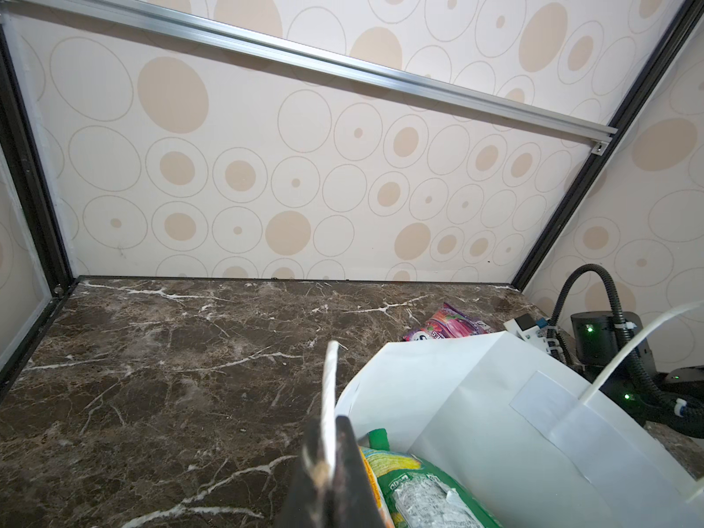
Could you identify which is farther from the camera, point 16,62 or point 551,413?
point 16,62

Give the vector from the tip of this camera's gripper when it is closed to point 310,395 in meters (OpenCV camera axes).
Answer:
(-0.058, 0.143, 0.367)

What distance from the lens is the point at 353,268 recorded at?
30.77 inches

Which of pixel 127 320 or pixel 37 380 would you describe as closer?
pixel 37 380

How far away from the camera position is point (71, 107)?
0.421m

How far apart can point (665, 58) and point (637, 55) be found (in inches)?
2.09

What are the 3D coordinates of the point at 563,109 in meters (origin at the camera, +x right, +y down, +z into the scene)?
(0.486, -0.335, 0.725)

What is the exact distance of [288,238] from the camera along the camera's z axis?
2.206ft

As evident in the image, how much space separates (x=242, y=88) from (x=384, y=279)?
548mm

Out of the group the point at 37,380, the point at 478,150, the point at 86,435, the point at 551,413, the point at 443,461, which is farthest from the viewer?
the point at 478,150

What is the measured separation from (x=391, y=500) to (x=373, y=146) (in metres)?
0.568

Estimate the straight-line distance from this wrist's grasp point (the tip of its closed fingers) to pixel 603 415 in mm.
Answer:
231

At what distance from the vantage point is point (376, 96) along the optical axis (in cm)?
57.3

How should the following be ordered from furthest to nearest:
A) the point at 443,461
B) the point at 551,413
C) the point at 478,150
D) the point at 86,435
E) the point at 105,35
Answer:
the point at 478,150 > the point at 105,35 > the point at 86,435 > the point at 443,461 > the point at 551,413

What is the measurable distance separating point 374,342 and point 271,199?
349mm

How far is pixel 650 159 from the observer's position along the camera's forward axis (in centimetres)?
74.6

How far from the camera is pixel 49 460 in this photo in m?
0.302

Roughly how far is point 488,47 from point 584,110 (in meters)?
0.327

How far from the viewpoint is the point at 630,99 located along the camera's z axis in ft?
2.485

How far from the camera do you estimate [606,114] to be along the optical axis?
2.537ft

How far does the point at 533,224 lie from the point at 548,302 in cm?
22.7

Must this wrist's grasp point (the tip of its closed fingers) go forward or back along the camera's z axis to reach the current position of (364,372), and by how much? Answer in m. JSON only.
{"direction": "forward", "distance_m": 0.114}

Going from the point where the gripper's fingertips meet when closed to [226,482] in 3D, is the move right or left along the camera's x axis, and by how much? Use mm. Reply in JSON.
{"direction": "left", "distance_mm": 141}

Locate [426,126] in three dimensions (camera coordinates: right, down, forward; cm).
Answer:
(15.5, -27.4, 64.1)

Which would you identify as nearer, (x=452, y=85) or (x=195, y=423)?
(x=195, y=423)

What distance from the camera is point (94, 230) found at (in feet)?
1.703

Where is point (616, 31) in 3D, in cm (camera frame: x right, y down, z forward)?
(54.7, -45.4, 66.3)
